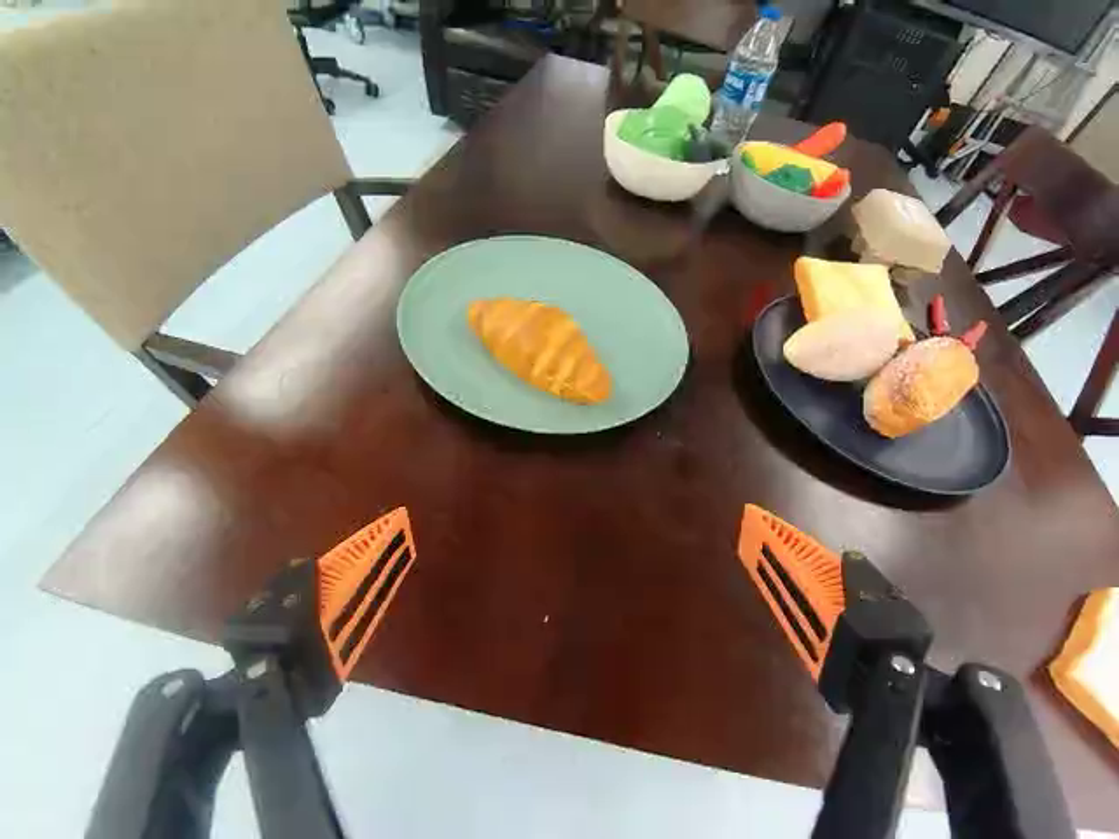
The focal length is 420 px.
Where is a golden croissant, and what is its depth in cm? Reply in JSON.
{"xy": [539, 348], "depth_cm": 32.2}
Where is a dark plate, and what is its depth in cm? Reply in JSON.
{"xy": [827, 436], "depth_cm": 36.6}
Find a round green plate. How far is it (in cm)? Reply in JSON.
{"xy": [436, 371], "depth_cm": 32.5}
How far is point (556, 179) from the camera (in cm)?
57.2
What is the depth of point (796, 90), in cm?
263.7
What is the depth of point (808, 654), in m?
0.13
